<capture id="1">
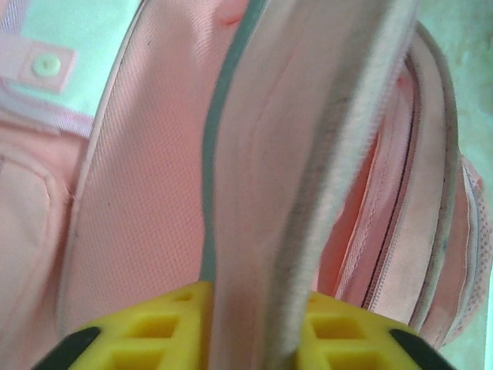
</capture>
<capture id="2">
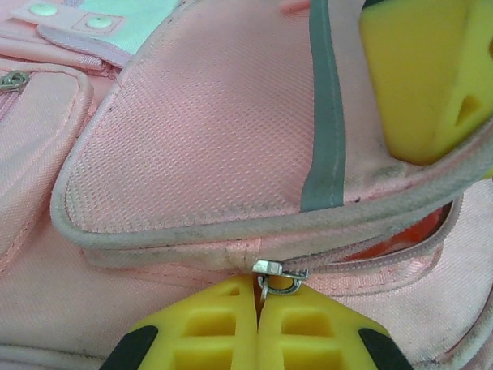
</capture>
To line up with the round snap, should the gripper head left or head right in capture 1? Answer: left
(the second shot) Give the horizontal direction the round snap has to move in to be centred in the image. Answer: right
